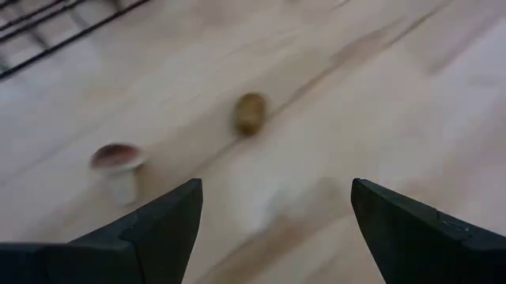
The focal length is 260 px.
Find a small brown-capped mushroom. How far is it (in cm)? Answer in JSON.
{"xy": [250, 110], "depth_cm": 17.0}
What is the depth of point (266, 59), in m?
0.199
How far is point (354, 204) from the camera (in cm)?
10.5
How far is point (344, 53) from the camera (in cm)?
20.9
